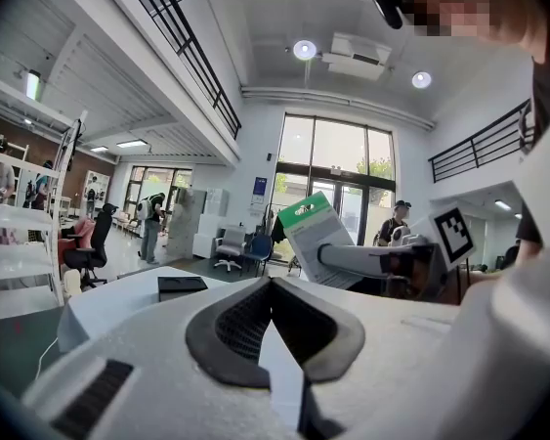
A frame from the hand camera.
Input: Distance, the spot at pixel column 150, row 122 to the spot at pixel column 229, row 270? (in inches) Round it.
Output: ~127 in.
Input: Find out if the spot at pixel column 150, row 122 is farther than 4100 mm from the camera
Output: No.
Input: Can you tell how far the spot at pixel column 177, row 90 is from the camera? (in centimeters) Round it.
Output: ~127 cm.
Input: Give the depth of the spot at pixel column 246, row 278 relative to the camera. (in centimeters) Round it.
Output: ~269 cm.
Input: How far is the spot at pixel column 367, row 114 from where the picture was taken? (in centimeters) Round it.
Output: ~361 cm.
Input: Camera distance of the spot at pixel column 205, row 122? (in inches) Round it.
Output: ~82 in.
